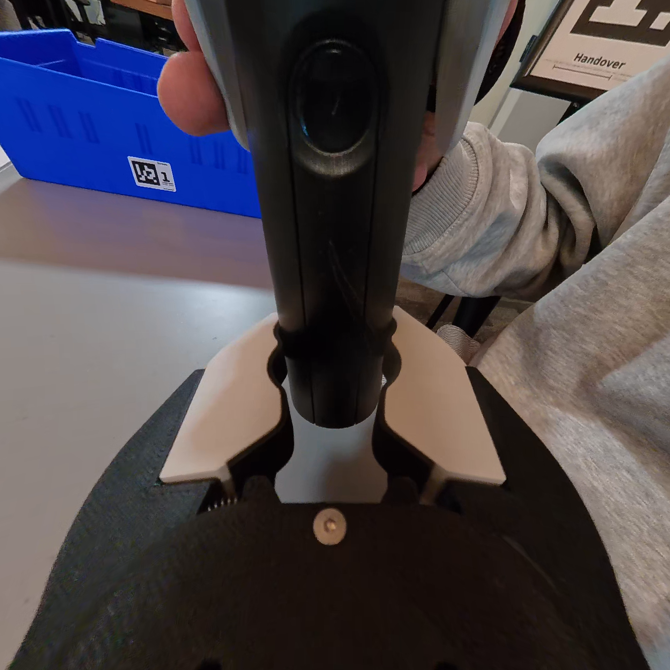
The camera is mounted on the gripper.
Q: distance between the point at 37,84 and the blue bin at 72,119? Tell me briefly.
~27 millimetres
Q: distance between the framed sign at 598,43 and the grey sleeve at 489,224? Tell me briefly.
Around 596 millimetres.
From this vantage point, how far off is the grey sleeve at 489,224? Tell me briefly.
Estimated at 236 millimetres.
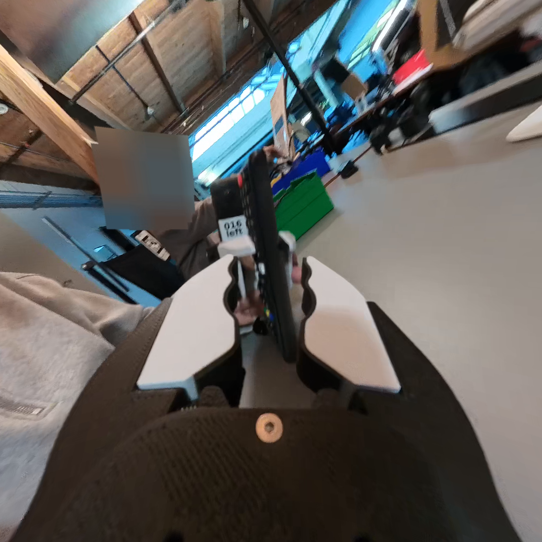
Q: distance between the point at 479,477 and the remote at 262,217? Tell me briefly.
~143 millimetres
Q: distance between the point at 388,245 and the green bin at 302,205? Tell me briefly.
Around 290 millimetres.
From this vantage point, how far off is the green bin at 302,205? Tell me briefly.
Estimated at 549 millimetres.
